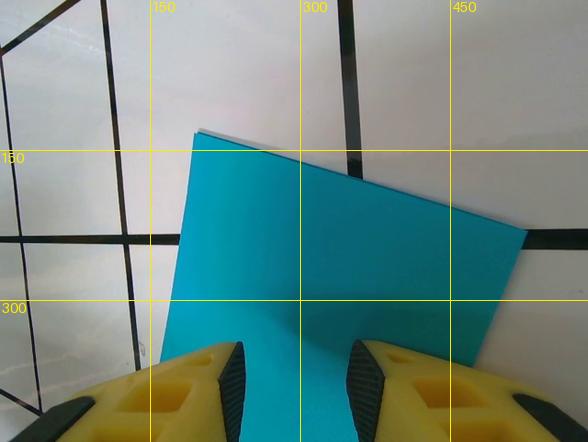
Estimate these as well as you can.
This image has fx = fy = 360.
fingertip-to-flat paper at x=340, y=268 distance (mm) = 25
